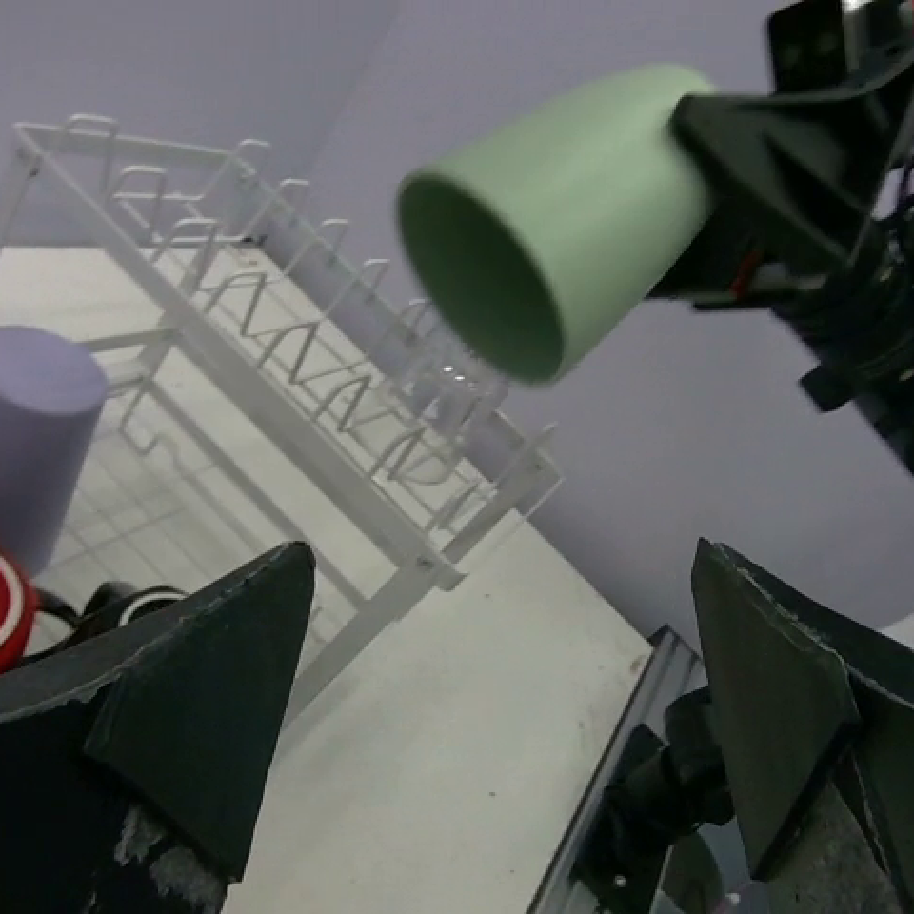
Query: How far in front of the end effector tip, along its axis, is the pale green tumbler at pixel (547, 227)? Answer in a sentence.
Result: The gripper's remaining advance to be level with the pale green tumbler at pixel (547, 227) is 11.2 cm.
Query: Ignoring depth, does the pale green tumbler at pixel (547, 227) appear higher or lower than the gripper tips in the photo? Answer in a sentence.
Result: The pale green tumbler at pixel (547, 227) is higher in the photo.
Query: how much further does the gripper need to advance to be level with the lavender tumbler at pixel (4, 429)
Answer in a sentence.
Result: In the gripper's forward direction, the gap from the tips to the lavender tumbler at pixel (4, 429) measures 15.8 cm.
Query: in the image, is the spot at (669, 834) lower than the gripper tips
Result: Yes.
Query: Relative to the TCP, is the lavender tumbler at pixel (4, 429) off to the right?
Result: No
